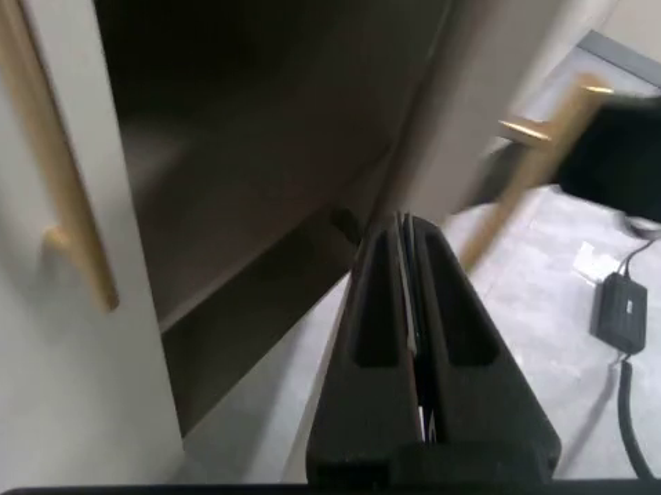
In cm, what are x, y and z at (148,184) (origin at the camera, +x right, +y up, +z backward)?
(-17.4, 6.1, -44.9)

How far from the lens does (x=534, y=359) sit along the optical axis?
0.911 meters

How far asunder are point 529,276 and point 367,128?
68.5 centimetres

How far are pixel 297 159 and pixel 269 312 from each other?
0.276 m

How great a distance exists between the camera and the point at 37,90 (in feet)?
0.431

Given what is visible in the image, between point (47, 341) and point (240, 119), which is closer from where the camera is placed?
point (47, 341)

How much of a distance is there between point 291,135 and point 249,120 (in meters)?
0.053

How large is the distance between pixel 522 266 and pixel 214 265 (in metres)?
0.873

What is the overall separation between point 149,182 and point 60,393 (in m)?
0.243

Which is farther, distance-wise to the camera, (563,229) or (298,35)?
(563,229)

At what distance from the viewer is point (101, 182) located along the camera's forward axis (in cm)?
17.5

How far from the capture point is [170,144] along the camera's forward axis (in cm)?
49.2

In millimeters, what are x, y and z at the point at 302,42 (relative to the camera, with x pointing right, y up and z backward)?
(-32, 251, -554)

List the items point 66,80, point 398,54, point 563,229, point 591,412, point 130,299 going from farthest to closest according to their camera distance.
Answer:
1. point 563,229
2. point 591,412
3. point 398,54
4. point 130,299
5. point 66,80

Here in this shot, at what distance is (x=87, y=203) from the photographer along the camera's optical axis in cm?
17.3

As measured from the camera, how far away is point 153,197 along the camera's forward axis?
439 millimetres

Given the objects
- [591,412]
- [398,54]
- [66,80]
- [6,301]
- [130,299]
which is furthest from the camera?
[591,412]

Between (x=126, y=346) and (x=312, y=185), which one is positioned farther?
(x=312, y=185)

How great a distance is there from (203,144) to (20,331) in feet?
1.099

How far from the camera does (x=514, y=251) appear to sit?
1088 mm

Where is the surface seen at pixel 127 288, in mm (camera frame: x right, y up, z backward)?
(-103, -21, -238)

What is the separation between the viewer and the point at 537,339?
94.3cm

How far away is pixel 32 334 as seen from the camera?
0.208m
